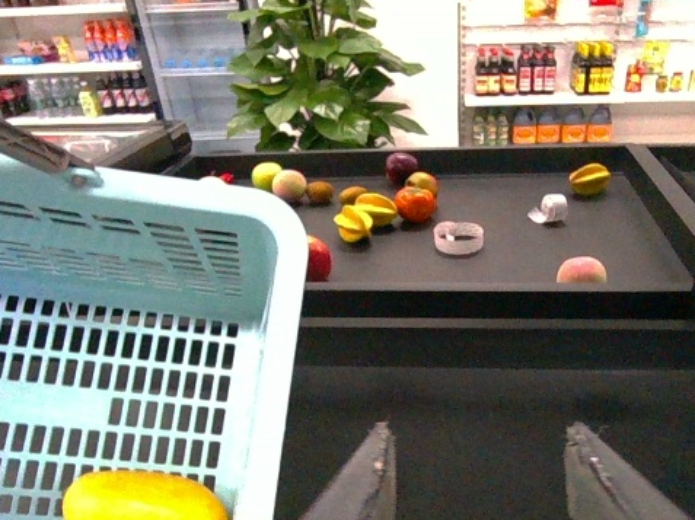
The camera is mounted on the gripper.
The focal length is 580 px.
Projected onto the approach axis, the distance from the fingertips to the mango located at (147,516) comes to 21.6 centimetres.
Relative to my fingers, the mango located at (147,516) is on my left.
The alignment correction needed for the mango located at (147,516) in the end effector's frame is 21.1 centimetres left and 27.9 centimetres down.
